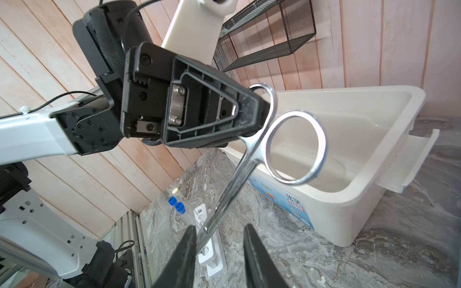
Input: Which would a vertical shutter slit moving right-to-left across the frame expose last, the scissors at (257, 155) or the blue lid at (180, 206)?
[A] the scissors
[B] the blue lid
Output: B
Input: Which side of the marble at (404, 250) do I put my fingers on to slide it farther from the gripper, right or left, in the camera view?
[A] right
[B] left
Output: B
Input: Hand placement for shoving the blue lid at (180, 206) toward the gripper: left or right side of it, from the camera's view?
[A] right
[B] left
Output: B
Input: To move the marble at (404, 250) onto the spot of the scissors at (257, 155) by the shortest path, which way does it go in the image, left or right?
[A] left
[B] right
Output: A
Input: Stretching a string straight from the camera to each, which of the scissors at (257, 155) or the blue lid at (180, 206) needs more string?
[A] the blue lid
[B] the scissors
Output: A
